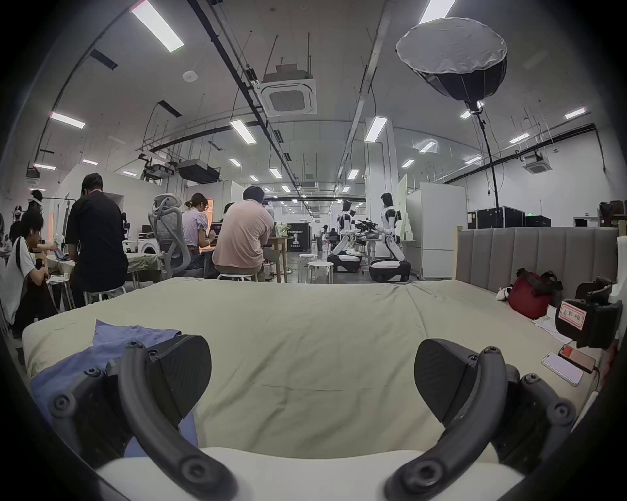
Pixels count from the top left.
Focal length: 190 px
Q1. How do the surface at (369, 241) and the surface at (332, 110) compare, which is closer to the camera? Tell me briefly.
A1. It looks like the surface at (369, 241) is nearer.

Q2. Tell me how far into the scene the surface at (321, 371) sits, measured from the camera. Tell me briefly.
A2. Looks like 0.33 metres.

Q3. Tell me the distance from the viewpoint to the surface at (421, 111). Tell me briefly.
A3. That's 4.20 metres.

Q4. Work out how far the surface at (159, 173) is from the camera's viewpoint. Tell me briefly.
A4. That's 5.01 metres.

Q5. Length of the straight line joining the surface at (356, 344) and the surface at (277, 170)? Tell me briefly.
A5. About 7.79 metres apart.

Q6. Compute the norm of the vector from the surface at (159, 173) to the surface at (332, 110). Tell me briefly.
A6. Around 6.59 metres, point to point.

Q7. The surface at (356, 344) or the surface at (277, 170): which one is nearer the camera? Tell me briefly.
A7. The surface at (356, 344), by the look of it.

